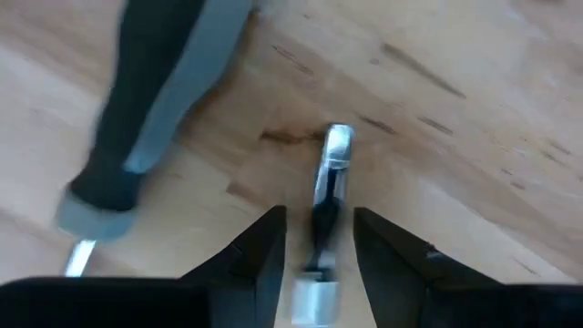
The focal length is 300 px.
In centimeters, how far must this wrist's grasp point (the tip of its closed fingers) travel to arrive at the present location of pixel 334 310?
3.8

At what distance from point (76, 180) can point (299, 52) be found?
7.4cm

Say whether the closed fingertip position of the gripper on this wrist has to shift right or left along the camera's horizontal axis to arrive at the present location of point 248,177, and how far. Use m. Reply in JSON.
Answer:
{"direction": "left", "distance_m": 0.026}

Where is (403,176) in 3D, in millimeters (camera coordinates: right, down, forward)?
(39, 4, 105)

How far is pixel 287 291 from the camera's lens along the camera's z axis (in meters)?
0.111

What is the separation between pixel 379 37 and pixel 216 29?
5.3 centimetres

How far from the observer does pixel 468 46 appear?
0.317ft

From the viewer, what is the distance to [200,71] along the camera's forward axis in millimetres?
70

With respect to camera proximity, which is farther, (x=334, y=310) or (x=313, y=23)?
(x=334, y=310)

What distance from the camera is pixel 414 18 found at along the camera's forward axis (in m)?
0.093

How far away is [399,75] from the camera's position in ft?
0.317

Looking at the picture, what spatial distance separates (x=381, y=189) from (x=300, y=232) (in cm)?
3.3

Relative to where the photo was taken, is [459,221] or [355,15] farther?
[459,221]

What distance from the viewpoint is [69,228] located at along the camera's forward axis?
0.080 m

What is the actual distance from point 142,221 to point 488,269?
0.439 feet

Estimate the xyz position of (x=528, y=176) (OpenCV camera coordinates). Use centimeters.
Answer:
(8.9, 0.4, 11.0)

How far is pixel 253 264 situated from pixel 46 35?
3.48 inches

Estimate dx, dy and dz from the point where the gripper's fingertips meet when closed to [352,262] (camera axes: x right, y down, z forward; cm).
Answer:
(1.2, 1.9, 0.2)

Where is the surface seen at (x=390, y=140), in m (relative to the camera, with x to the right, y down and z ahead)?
(0.034, -0.008, 0.102)

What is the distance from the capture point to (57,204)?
3.74 inches

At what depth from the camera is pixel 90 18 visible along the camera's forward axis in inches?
3.31

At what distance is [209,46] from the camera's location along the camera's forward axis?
0.069m

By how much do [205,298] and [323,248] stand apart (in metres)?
0.077

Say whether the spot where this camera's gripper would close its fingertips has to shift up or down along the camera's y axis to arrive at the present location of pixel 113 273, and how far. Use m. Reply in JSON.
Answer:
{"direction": "down", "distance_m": 0.020}
